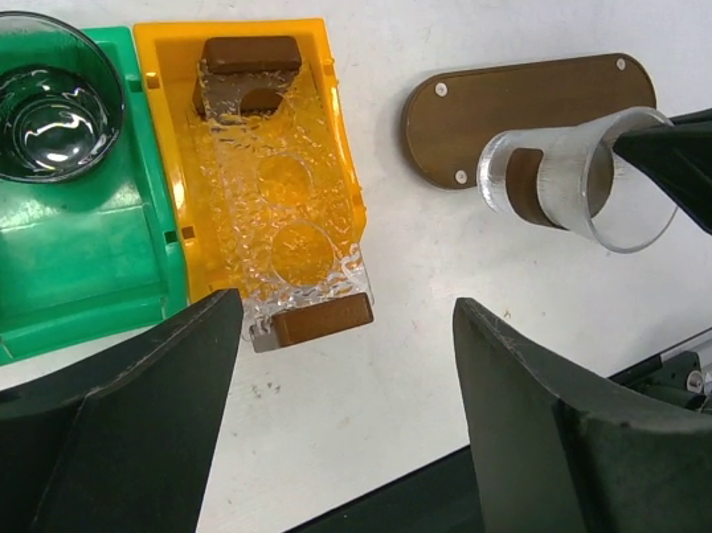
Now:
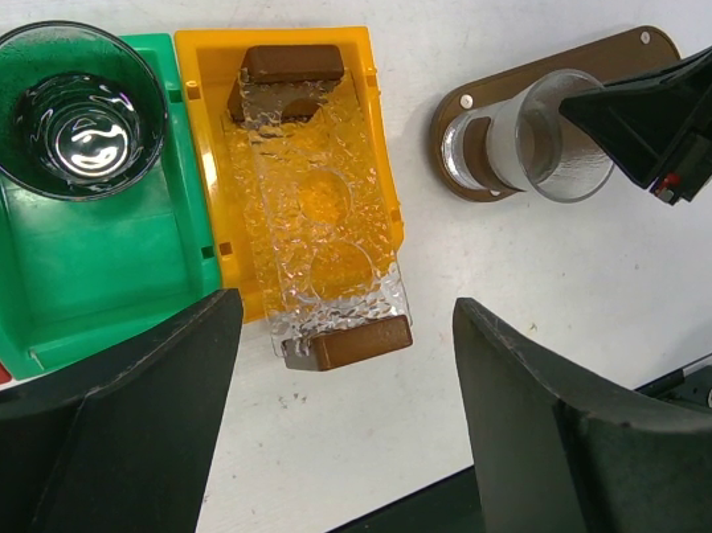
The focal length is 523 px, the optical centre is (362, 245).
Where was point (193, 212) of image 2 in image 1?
[156, 198]
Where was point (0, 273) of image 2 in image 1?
out of view
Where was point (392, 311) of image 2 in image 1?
[353, 290]
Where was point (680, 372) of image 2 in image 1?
[658, 357]
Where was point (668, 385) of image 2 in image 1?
[646, 370]
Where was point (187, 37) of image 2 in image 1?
[145, 30]
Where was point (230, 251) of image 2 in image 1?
[193, 235]
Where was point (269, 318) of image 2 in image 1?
hidden
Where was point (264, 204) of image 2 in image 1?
[225, 189]
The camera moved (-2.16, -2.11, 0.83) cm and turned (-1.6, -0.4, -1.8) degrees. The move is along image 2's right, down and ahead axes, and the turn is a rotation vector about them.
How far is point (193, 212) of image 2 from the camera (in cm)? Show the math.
In image 1: (156, 198)
Lens distortion: small
With the camera's turn undone = (156, 198) rotated by (1.6, 0.4, 1.8) degrees = (161, 177)
Shift in y = 177 - 212 = -35 px
Pixels from centre = 177 - 245 = -68 px
Depth = (focal length * move down - pixels from centre * move ahead) / shift = (523 * (-2.11) - (-68) * 0.83) / (-35) = (-1103.53 - (-56.44)) / (-35) = -1047.09 / (-35) = 29.9 cm
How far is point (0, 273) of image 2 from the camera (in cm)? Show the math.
In image 1: out of view, so can't triangulate
Depth by eye: about 28.0 cm
